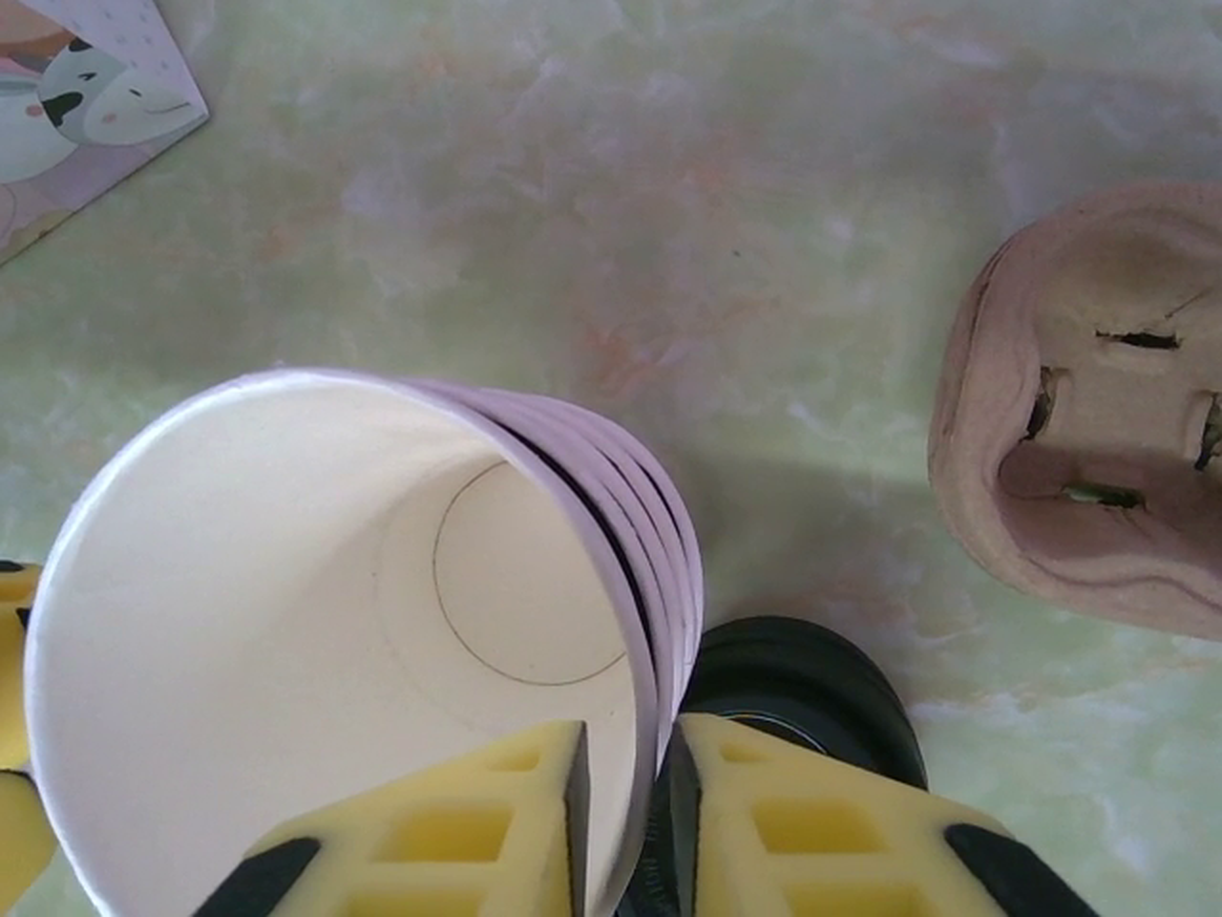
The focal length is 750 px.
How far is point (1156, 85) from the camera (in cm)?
23.3
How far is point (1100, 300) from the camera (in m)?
0.204
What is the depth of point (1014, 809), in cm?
24.6
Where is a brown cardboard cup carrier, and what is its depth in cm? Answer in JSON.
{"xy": [1098, 461], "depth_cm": 21.5}
